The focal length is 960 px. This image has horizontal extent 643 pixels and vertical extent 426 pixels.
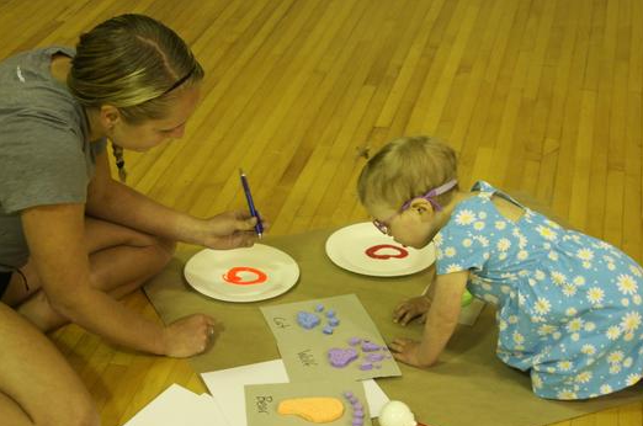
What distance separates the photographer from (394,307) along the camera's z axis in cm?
205

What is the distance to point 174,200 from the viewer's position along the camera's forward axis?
7.99 feet

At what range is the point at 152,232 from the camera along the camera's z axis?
2049mm

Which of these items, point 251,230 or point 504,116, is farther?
point 504,116

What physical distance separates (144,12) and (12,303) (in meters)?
1.87

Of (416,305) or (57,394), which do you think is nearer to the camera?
(57,394)

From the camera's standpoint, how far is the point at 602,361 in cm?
175

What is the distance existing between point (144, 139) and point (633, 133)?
5.48 ft

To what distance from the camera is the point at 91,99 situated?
1570 millimetres

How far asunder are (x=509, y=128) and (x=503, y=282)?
1.14m

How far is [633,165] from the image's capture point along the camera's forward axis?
262 cm

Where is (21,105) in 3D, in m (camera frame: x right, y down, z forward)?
(-0.49, -0.18, 1.56)

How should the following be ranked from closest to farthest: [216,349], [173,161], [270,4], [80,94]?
1. [80,94]
2. [216,349]
3. [173,161]
4. [270,4]

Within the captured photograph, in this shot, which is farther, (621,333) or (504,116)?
(504,116)

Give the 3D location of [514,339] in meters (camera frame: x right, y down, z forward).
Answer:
(0.36, 0.23, 1.78)

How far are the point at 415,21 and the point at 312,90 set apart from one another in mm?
718

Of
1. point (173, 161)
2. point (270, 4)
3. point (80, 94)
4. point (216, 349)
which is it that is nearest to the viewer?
point (80, 94)

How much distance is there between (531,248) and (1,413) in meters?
0.96

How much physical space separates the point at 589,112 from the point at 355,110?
2.30 ft

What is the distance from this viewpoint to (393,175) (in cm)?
168

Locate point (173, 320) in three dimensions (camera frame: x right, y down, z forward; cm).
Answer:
(-31, 23, 201)

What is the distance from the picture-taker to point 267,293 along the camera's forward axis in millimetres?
2067

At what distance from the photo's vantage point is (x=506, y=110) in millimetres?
2900
